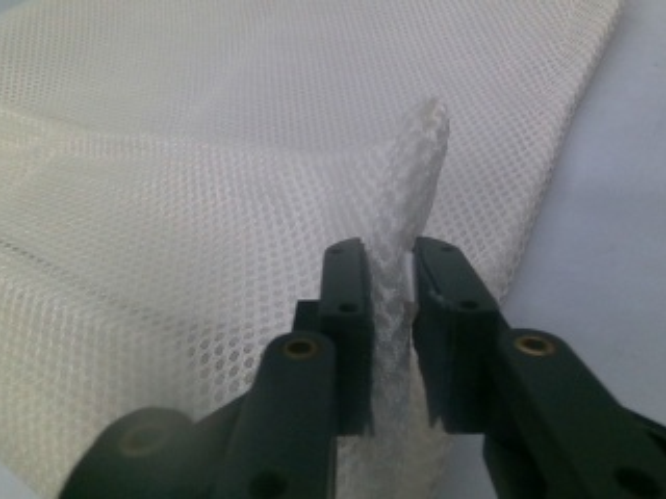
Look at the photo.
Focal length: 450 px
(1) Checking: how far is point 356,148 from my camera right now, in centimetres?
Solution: 20.8 cm.
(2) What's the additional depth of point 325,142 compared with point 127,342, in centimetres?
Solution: 4.8 cm.
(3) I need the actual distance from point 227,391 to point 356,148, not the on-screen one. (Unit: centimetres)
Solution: 12.0 cm.
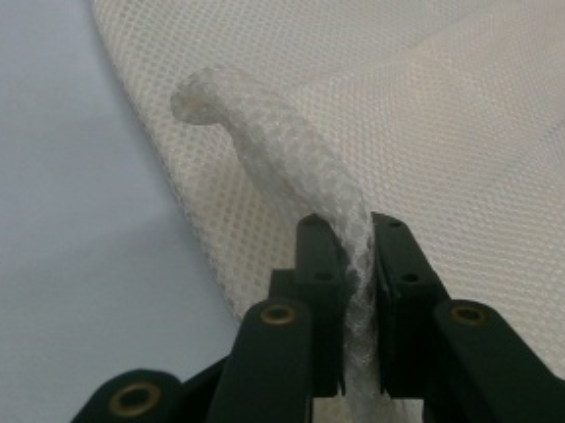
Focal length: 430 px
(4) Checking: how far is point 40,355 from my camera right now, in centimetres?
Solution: 13.3 cm.
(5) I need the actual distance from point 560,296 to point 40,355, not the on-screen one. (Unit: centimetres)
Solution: 19.7 cm.
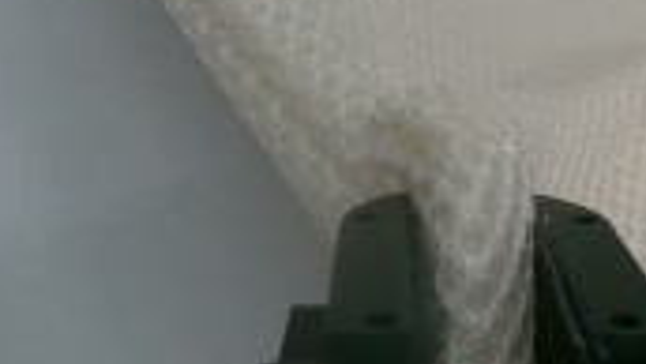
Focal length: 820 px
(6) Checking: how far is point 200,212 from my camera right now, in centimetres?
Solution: 15.6 cm.
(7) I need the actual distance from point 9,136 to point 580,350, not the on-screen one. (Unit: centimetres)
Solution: 11.6 cm.
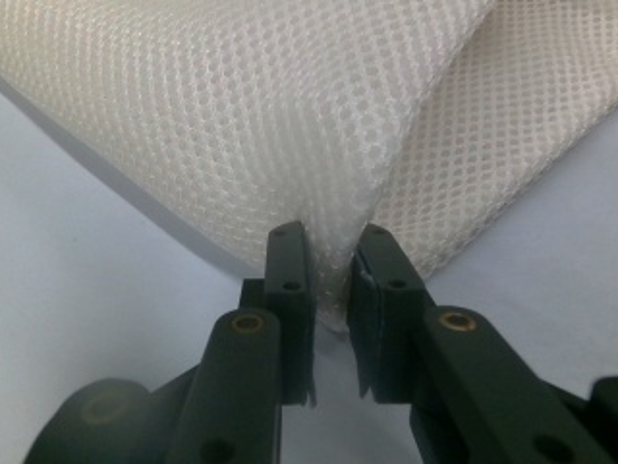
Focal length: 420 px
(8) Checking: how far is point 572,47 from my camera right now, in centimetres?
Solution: 15.0 cm.
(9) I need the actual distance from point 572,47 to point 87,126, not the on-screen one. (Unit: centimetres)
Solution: 16.7 cm.
